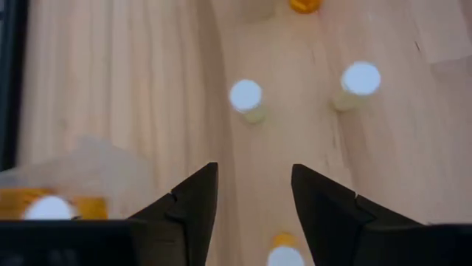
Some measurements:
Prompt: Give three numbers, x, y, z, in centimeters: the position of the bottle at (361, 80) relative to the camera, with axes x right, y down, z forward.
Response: (9.7, -4.3, 18.6)

